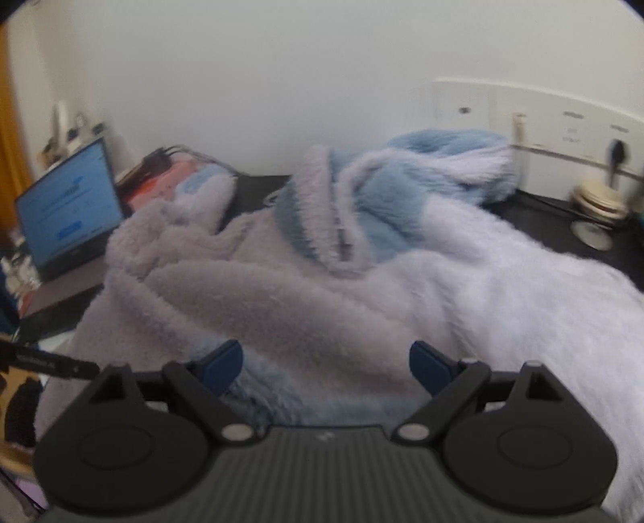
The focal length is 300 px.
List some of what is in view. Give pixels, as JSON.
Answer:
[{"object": "laptop", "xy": [68, 209]}]

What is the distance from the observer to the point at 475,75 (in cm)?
30.5

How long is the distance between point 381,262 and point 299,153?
33.5 centimetres

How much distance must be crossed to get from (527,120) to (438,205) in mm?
230

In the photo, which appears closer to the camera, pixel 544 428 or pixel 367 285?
pixel 544 428

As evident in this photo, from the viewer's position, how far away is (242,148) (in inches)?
21.54

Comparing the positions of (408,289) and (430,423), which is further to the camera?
(408,289)

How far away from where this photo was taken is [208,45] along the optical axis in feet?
1.341

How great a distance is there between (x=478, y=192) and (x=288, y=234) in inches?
8.05

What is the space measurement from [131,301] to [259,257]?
0.144m

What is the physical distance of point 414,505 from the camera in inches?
1.39

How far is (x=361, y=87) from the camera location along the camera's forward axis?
38.6 centimetres

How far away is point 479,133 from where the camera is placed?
0.299m

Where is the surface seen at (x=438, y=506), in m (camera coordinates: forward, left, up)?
(0.034, -0.018, -0.037)

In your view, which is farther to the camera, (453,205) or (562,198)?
(562,198)

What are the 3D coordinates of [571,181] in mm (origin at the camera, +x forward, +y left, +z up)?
(317, -365, 138)

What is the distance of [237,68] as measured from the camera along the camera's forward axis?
429mm

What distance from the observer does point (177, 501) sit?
0.110 feet
